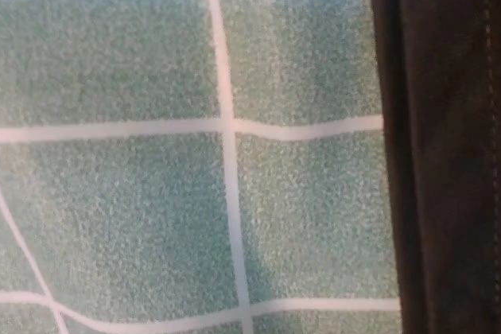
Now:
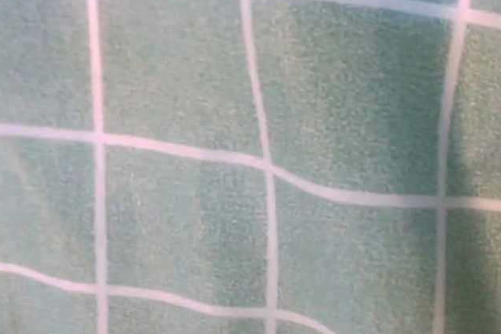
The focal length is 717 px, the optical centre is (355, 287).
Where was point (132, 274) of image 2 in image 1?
out of view
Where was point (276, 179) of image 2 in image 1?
[63, 315]
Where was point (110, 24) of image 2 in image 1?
out of view
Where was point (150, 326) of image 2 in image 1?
out of view
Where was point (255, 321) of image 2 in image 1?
out of view
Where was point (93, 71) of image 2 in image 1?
out of view
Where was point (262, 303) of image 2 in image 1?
out of view
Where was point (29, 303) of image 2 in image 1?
out of view
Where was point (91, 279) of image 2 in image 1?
out of view
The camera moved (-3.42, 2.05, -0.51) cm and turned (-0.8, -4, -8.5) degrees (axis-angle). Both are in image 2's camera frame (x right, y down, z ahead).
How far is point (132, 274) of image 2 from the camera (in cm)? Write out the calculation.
Match in image 1: out of view, so can't triangulate
Estimated depth ~ 19.1 cm
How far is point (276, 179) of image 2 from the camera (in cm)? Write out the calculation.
Match in image 1: (63, 315)
Lens distortion: small
With the camera's turn undone = (63, 315) rotated by (0.8, 4, 8.5) degrees = (120, 266)
Parallax in x = 120 - 276 = -156 px
Pixels from centre = 120 - 355 = -235 px
Depth = (focal length * move right - pixels from centre * move ahead) / parallax = (717 * (-3.42) - (-235) * (-0.51)) / (-156) = (-2452.14 - 119.85) / (-156) = -2571.99 / (-156) = 16.5 cm
